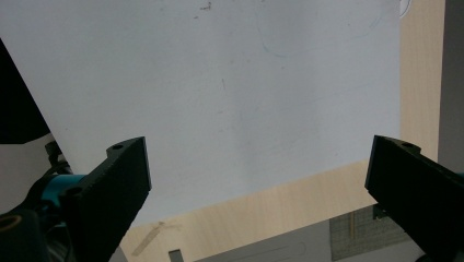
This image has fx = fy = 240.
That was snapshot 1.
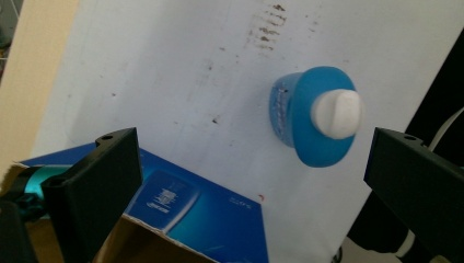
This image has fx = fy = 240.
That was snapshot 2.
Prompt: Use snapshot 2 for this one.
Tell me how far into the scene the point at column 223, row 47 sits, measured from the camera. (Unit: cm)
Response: about 33.5 cm

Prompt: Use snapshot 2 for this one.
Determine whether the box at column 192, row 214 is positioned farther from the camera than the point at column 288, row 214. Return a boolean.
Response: false

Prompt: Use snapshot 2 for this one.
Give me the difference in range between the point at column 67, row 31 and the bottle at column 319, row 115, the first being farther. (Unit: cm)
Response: about 19.8 cm

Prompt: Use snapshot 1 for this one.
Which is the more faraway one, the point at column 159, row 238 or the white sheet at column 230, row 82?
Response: the point at column 159, row 238

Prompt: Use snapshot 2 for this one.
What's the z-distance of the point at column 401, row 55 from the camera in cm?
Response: about 32.5 cm

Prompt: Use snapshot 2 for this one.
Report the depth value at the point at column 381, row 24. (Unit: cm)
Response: about 32.2 cm

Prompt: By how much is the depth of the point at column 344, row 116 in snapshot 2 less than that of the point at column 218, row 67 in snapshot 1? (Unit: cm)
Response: 17.7 cm

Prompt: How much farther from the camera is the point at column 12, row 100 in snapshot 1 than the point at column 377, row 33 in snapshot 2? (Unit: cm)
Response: 5.5 cm

